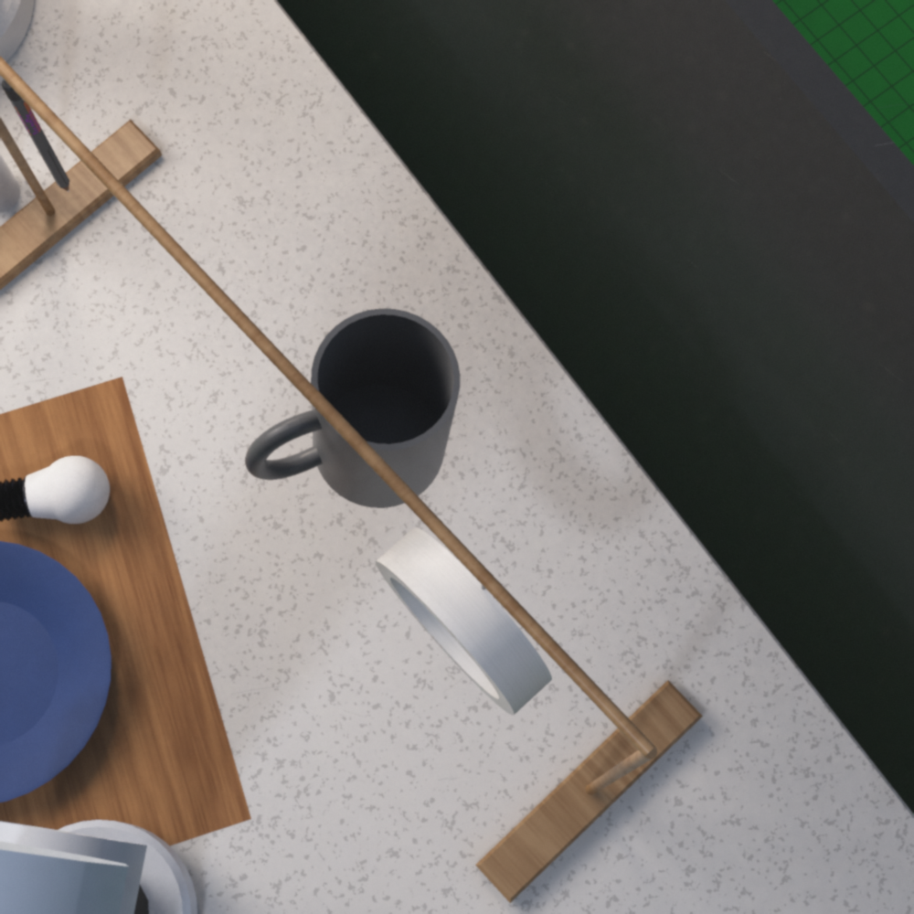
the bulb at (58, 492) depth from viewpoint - 1041 mm.
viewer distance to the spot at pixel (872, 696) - 1477 mm.
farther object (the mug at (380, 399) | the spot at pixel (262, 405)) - The spot at pixel (262, 405).
